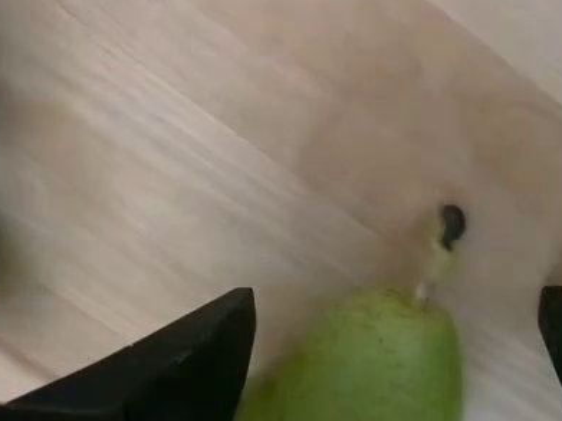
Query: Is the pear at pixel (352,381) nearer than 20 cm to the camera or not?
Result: Yes.
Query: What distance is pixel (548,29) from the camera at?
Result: 7 cm.
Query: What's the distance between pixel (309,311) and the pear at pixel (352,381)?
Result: 4 cm.
